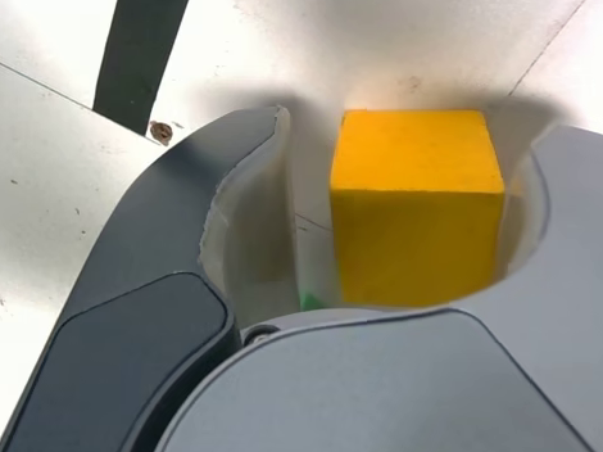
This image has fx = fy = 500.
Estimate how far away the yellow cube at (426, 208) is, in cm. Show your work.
Real span ≈ 3.9 cm
Opposite edges: (331, 207), (503, 209)
Span in pixels = √((503 − 331)² + (209 − 207)²) = 172 px
Depth = focal length × real span ÷ span in pixels = 500 × 3.9 ÷ 172 = 11.3 cm
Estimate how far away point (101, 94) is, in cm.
16.7
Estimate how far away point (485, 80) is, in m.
0.139
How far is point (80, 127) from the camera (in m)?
0.177
